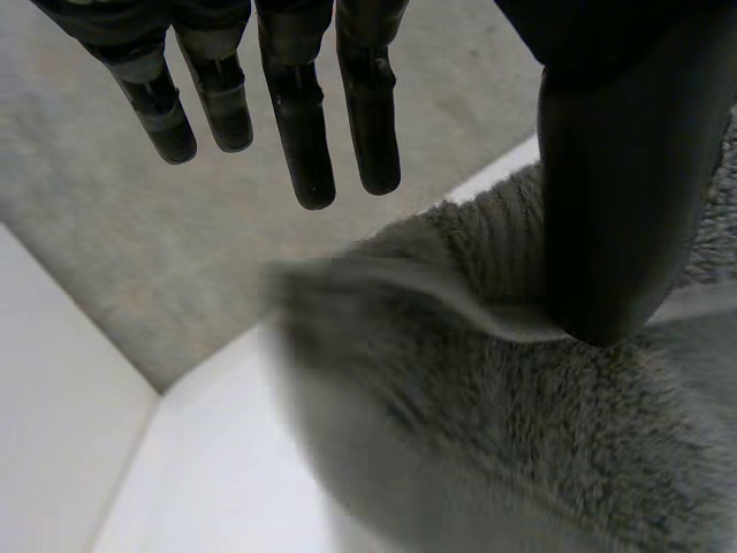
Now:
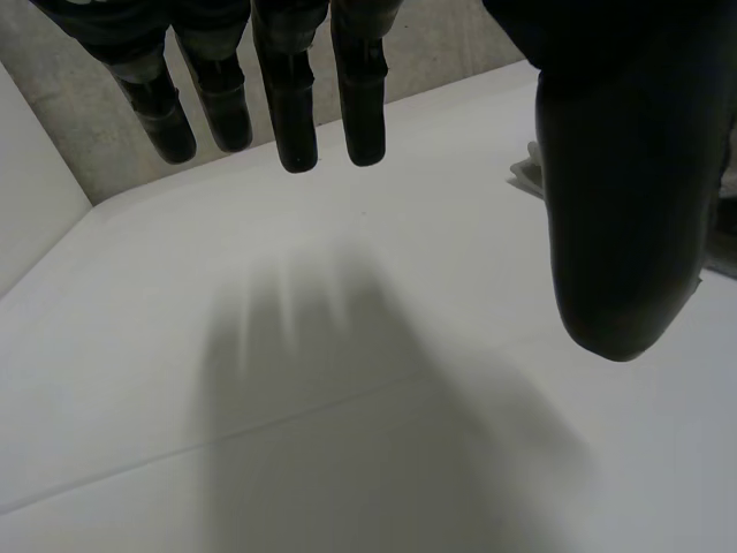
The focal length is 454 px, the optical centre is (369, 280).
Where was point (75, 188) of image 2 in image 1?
[142, 384]
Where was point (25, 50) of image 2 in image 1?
[86, 278]
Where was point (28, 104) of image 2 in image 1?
[92, 322]
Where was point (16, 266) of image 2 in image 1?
[109, 481]
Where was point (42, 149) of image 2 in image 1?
[110, 358]
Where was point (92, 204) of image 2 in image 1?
[160, 393]
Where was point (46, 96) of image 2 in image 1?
[106, 310]
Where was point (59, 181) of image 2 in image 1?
[128, 383]
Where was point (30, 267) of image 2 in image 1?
[120, 478]
